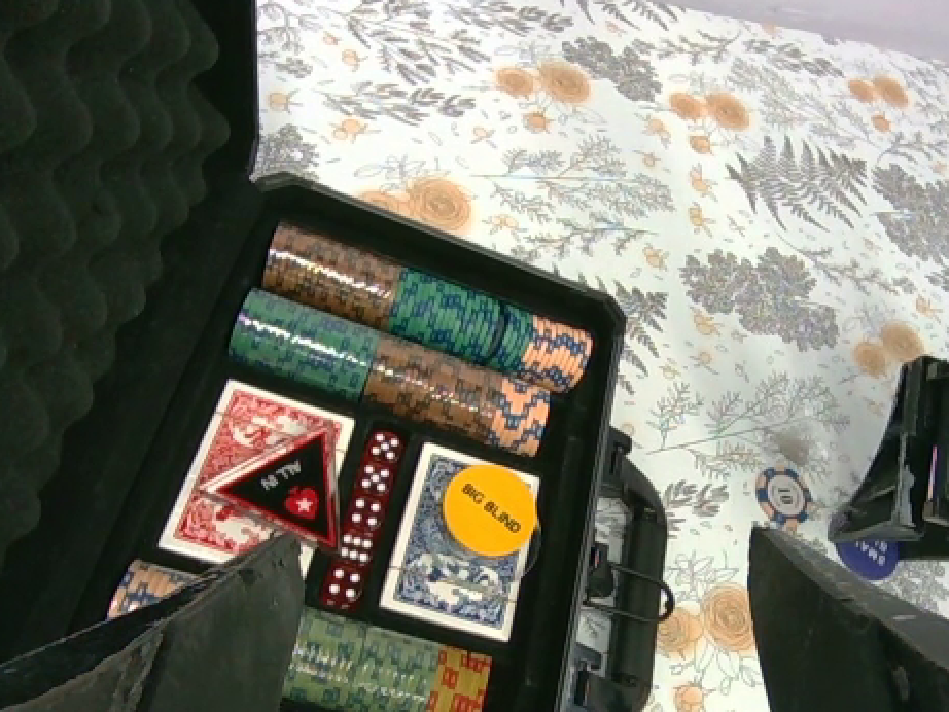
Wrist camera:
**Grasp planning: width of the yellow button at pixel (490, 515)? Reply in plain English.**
For the yellow button at pixel (490, 515), the width is 4.8 centimeters.

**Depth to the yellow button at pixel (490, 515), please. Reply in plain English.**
Measured from the camera, the yellow button at pixel (490, 515) is 39.9 centimeters away.

